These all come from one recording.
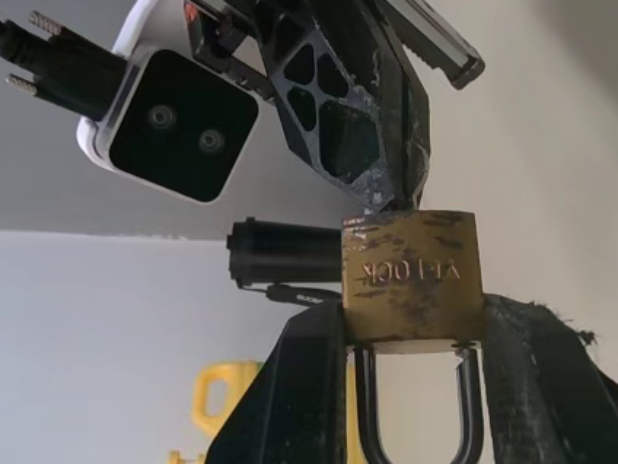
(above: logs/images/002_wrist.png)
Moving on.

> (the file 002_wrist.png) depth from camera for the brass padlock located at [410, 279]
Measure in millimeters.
94
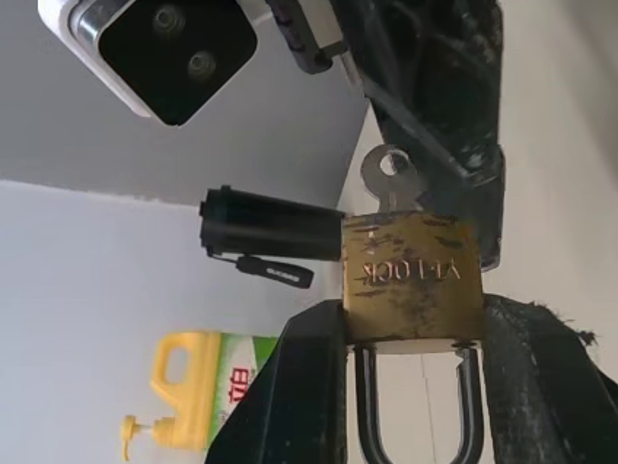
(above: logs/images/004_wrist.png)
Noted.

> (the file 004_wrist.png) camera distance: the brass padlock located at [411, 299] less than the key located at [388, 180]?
Yes
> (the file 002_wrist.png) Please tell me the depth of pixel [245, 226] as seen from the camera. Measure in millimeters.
725
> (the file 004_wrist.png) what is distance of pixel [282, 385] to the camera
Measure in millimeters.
71
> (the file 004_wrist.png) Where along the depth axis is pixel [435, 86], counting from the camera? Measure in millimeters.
95
